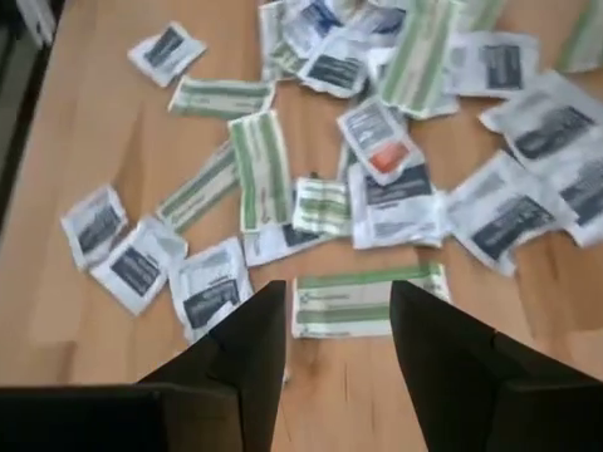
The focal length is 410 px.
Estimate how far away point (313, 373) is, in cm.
21.0
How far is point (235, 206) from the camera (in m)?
0.265
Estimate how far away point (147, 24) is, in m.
0.374
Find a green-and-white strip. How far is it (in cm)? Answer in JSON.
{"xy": [256, 136], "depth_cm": 27.6}
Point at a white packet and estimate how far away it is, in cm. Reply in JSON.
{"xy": [94, 220], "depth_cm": 29.8}
